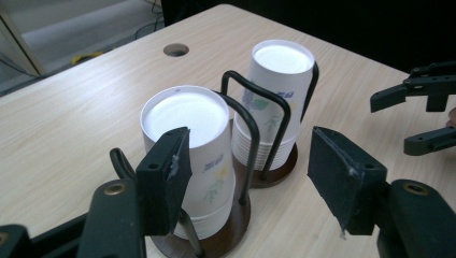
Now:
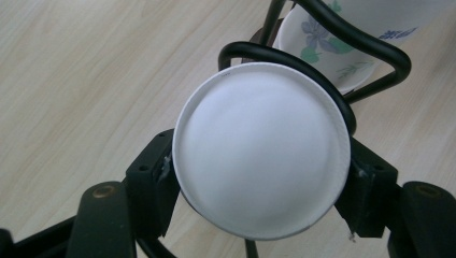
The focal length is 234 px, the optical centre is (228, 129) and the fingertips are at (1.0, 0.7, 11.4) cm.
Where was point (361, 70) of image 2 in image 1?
[278, 123]
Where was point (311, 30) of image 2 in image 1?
[246, 99]
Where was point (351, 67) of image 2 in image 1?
[271, 120]
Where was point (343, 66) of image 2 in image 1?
[266, 119]
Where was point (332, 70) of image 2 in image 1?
[262, 123]
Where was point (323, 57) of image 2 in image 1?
[254, 114]
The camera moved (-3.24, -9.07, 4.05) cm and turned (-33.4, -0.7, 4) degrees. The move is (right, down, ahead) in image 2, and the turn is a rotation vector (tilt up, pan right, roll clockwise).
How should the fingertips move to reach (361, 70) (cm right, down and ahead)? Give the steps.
In image 1: (278, 123)
Lens distortion: small
Corrected for the turn = (278, 123) rotated by (33.4, 0.7, -4) degrees = (286, -39)
Disparity in y = -39 − 70 = -109 px
Pixels from centre = -39 − 129 = -168 px
Depth = (focal length × move down − pixels from centre × move ahead) / disparity = (234 × (-9.07) − (-168) × 4.05) / (-109) = (-2122.38 − (-680.4)) / (-109) = -1441.98 / (-109) = 13.2 cm
Right of the camera = (x − centre x) × depth / focal length = (361 − 228) × 13.2 / 234 = 7.5 cm
Down from the camera = (y − centre y) × depth / focal length = (70 − 129) × 13.2 / 234 = -3.3 cm
Offset = (right, down, depth) − fingertips = (7.5, -3.3, 13.2) − (1.0, 0.7, 11.4) = (6.5, -4.0, 1.8) cm
Between the fingers? no
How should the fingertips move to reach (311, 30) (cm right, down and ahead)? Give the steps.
In image 1: (246, 99)
Lens distortion: small
Corrected for the turn = (246, 99) rotated by (33.4, 0.7, -4) degrees = (246, -74)
Disparity in y = -74 − 30 = -104 px
Pixels from centre = -74 − 129 = -203 px
Depth = (focal length × move down − pixels from centre × move ahead) / disparity = (234 × (-9.07) − (-203) × 4.05) / (-104) = (-2122.38 − (-822.15)) / (-104) = -1300.23 / (-104) = 12.5 cm
Right of the camera = (x − centre x) × depth / focal length = (311 − 228) × 12.5 / 234 = 4.4 cm
Down from the camera = (y − centre y) × depth / focal length = (30 − 129) × 12.5 / 234 = -5.3 cm
Offset = (right, down, depth) − fingertips = (4.4, -5.3, 12.5) − (1.0, 0.7, 11.4) = (3.4, -6.0, 1.1) cm
Between the fingers? no
